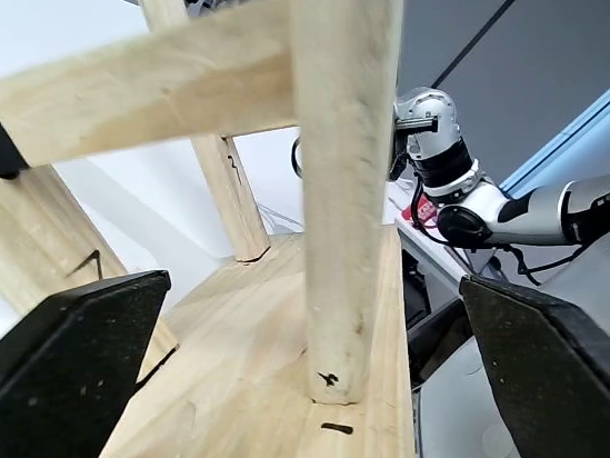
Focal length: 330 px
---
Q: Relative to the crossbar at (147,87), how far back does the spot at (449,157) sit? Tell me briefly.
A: About 277 mm.
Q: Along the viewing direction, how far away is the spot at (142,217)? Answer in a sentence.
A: The camera is 292 mm from the spot at (142,217).
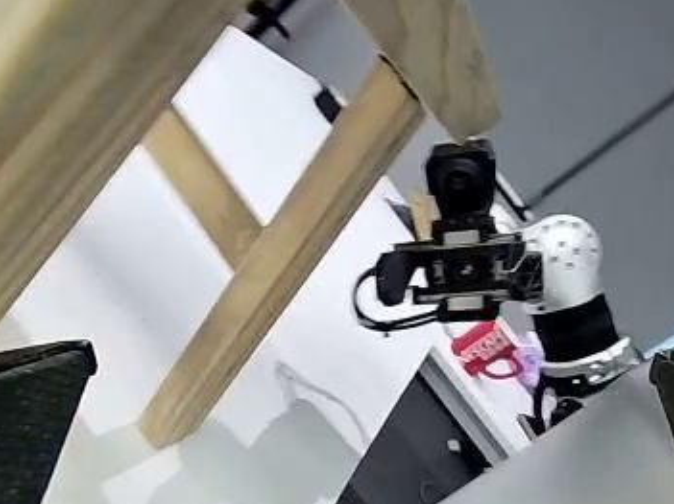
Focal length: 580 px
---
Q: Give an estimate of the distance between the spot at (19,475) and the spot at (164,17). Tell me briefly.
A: About 98 mm.
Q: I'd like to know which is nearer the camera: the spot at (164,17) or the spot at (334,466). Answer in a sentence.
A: The spot at (164,17) is closer to the camera.
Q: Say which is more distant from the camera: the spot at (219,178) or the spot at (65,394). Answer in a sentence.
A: The spot at (219,178) lies farther out.
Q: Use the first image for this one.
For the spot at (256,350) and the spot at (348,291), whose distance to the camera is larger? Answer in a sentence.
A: The spot at (256,350) is farther.
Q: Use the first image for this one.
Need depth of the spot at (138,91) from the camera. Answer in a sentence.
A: Its depth is about 105 mm.
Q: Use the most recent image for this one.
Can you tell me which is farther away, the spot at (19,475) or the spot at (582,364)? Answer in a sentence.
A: I'd go with the spot at (582,364).
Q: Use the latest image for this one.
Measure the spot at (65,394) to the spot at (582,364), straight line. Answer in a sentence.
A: They're about 395 mm apart.
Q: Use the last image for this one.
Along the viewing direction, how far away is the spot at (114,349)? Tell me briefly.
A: Close to 329 mm.
